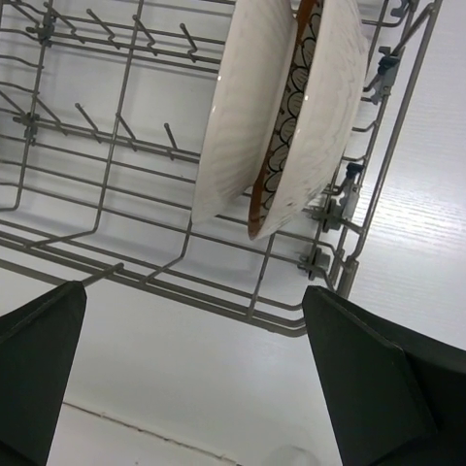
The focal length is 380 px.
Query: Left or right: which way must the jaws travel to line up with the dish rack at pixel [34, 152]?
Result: left
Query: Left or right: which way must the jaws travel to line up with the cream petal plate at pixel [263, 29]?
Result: right
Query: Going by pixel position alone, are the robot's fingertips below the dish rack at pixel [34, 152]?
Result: yes
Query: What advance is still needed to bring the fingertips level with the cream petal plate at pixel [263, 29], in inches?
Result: 5.8 inches
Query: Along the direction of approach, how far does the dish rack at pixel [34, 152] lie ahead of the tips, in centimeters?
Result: 31.3 centimeters
